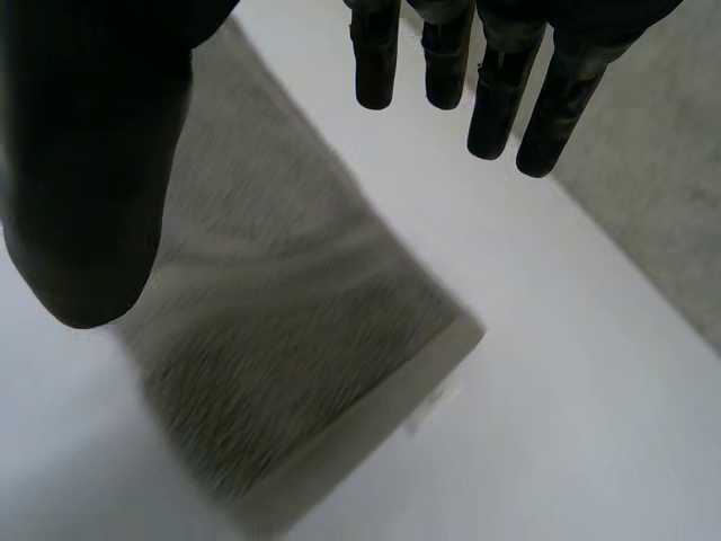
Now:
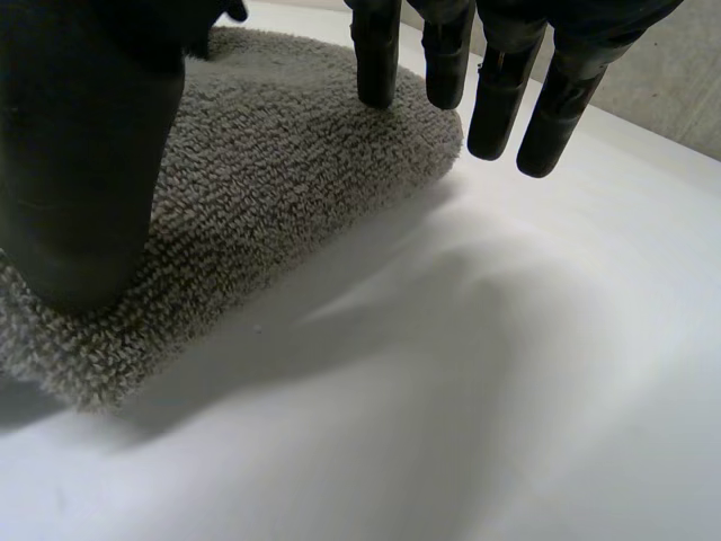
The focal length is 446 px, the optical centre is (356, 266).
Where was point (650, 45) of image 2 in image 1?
out of view
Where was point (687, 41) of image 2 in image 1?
out of view
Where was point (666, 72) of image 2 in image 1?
out of view
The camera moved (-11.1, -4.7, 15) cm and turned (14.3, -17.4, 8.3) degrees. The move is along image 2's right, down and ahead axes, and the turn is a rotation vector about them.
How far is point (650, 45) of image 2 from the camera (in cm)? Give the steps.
Same point in image 1: out of view, so can't triangulate
Estimated depth ≈ 52.9 cm
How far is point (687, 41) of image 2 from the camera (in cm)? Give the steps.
Same point in image 1: out of view, so can't triangulate
Estimated depth ≈ 50.1 cm
